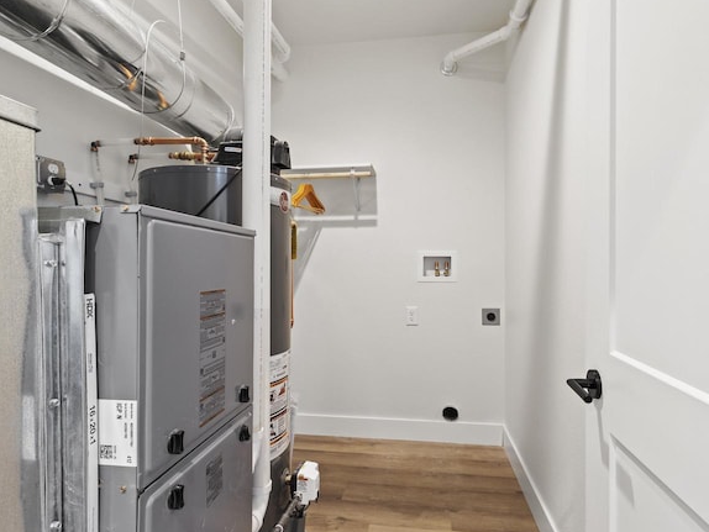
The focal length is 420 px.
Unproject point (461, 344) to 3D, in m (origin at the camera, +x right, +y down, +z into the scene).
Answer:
(0.74, 0.55, 2.94)

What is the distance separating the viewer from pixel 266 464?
137 centimetres

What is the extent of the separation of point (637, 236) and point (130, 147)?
1.73m

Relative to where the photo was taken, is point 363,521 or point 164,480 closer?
point 164,480

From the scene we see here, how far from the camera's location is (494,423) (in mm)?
2889

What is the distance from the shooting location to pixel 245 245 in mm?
1228

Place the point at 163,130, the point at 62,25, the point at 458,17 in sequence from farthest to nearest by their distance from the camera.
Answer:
1. the point at 458,17
2. the point at 163,130
3. the point at 62,25

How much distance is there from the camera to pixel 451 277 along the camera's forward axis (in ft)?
9.68

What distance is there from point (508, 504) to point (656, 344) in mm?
1755

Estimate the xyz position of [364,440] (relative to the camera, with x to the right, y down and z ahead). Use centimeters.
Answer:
(7, 123, 297)

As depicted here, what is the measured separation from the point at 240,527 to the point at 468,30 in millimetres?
3081

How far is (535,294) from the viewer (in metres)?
2.14

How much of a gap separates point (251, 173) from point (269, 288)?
388 millimetres

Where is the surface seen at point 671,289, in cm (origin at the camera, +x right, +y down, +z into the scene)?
(56, 4, 74)

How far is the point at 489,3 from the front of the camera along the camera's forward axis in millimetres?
2560

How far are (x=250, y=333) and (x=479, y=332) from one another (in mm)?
2066

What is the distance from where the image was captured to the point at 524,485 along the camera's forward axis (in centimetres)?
226

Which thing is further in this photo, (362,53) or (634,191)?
(362,53)

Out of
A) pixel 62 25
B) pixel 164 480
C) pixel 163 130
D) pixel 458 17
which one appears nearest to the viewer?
pixel 164 480

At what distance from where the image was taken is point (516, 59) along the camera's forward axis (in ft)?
8.33

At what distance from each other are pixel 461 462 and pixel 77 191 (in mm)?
2473

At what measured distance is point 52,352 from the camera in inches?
28.6

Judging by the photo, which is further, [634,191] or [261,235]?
[261,235]
